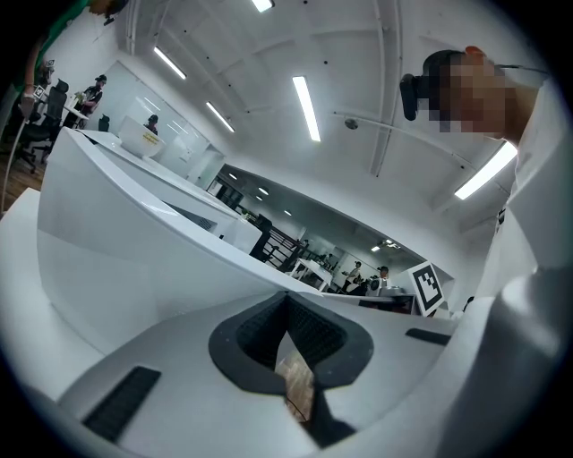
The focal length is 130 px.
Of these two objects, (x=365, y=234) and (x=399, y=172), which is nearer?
(x=399, y=172)

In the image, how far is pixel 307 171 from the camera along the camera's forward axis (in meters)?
3.483

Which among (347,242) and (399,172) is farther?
(347,242)

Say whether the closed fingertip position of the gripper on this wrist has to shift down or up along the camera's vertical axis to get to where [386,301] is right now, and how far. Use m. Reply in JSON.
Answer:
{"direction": "down", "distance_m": 0.049}

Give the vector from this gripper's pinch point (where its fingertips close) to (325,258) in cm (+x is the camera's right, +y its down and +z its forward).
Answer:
(153.1, 115.9, 491.9)

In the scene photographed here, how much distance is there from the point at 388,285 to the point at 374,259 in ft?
18.350

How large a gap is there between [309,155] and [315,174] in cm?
65.2

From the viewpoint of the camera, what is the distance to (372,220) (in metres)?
2.824

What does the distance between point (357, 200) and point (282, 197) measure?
290.1 cm

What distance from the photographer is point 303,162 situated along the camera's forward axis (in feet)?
11.633

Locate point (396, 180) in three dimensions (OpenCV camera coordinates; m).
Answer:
(2.527, -1.063, 2.504)

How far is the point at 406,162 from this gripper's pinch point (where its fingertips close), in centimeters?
324.4

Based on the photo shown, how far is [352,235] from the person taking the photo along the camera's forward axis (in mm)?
4841

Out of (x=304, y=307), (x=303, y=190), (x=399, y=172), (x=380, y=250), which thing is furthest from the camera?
(x=380, y=250)

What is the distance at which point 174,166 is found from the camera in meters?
3.557

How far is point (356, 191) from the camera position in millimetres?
2998

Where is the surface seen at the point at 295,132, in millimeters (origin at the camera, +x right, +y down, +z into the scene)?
(290, -2606, 3314)

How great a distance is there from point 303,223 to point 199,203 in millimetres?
4943

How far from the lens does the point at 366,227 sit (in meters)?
2.915

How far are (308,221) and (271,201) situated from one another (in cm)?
163.3

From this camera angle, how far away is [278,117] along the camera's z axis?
311.1 cm

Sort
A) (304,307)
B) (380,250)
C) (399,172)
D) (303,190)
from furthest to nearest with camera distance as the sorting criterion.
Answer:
(380,250)
(303,190)
(399,172)
(304,307)

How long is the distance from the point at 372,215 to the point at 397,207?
2.225ft

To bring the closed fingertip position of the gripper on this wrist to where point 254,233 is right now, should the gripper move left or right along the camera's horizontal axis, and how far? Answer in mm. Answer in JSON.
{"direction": "left", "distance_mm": 96}

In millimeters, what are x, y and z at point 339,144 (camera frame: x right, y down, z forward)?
(1298, -1971, 2828)

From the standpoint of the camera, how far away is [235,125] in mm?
4244

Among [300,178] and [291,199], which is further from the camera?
[291,199]
